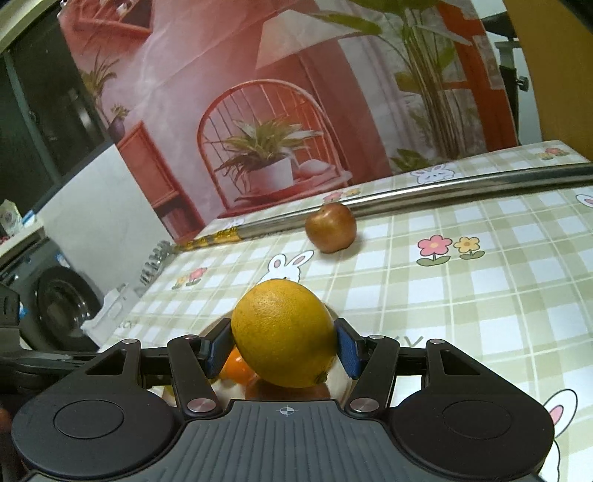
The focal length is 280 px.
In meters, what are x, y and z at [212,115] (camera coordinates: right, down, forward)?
(-0.213, -0.419, 0.714)

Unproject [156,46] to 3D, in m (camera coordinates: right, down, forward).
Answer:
(-0.393, -0.653, 0.592)

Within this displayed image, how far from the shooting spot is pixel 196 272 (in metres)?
0.525

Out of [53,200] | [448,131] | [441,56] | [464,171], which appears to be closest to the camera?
[464,171]

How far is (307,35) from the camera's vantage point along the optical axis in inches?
20.21

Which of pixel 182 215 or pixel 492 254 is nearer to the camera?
pixel 492 254

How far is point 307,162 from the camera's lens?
740 mm

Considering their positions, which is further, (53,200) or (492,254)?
(53,200)

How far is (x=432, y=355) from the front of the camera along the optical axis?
7.7 cm

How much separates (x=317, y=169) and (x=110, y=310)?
3.553 ft

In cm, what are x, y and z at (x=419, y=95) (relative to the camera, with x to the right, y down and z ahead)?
(32.8, -40.0, 53.2)

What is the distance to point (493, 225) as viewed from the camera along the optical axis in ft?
0.838

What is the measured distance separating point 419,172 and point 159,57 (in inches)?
31.34

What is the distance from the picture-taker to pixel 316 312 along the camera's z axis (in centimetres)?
12.5

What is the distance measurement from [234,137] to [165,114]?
0.256m

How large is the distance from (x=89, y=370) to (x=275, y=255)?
38.1cm

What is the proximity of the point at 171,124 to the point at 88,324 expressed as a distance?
99.9 centimetres

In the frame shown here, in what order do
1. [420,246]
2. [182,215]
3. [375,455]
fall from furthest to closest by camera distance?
1. [182,215]
2. [420,246]
3. [375,455]

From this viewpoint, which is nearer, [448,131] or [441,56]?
[441,56]

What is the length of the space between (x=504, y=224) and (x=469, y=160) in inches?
9.04

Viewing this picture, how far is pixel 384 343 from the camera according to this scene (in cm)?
9.1

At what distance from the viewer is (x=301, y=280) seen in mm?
352

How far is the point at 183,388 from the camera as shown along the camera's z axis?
65 millimetres
